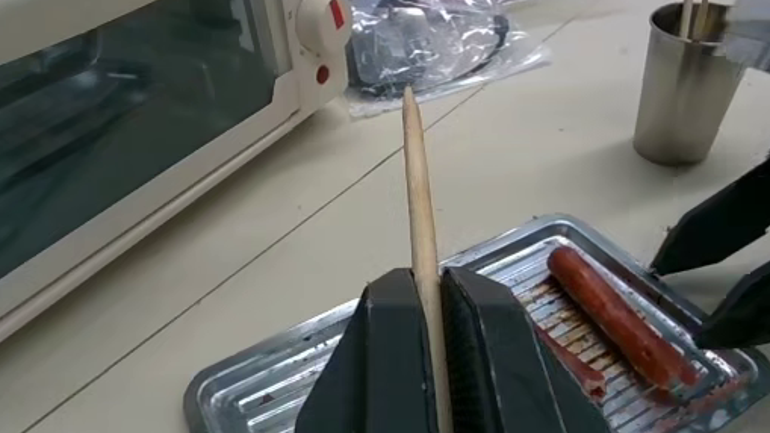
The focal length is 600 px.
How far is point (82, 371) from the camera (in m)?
0.306
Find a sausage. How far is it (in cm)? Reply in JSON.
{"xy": [657, 362], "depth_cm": 25.7}
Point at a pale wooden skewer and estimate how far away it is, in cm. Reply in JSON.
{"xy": [415, 159], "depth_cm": 14.7}
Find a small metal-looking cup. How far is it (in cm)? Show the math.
Position in the image: (692, 84)
Edge pixels: (644, 77), (735, 90)
Span in the image = sqrt((735 - 644)^2 + (90 - 77)^2) = 92 px
Real span ≈ 5.2 cm
Depth = focal length * real span / span in the image = 600 * 5.2 / 92 = 33.9 cm
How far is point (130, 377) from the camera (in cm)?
30.3
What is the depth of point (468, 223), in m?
0.364
